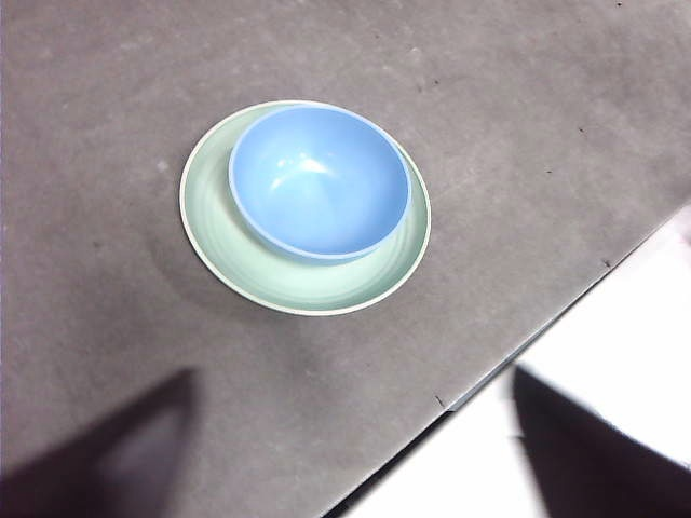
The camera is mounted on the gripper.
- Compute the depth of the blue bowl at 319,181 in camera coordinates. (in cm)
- about 42.3 centimetres
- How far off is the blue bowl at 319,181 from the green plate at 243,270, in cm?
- about 10.5 centimetres
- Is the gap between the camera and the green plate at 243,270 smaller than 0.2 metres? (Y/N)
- N
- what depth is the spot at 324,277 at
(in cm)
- about 38.5 centimetres
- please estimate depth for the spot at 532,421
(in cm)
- about 10.1 centimetres
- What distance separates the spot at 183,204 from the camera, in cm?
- about 37.1 centimetres
